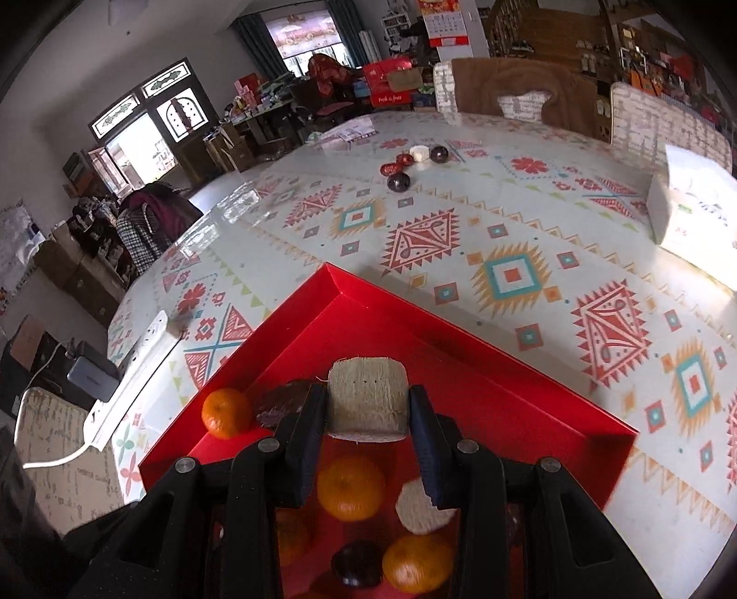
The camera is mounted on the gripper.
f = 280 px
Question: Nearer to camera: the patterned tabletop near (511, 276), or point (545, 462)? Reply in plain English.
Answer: That's point (545, 462).

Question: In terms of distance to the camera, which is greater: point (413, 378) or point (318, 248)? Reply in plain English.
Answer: Point (318, 248), it's more distant.

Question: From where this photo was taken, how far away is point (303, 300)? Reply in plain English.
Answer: Approximately 213 millimetres.

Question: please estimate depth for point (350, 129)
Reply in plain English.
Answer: Maybe 582 millimetres.

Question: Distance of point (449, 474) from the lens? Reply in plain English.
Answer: Estimated at 66 millimetres.

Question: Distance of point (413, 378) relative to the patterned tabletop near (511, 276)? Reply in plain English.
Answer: roughly 113 millimetres

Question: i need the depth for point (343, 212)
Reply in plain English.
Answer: 327 millimetres from the camera.

